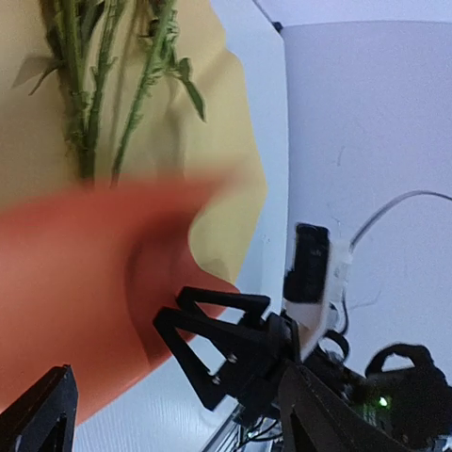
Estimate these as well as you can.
Query: Splitting the image down the middle and listing items per half, on which half's list, right or left, does the thin stem located at <145, 84> not appear?
A: right B: left
Result: A
Query: Which side of the frame, left or right, holds the thin stem located at <145, 84>?
A: right B: left
Result: B
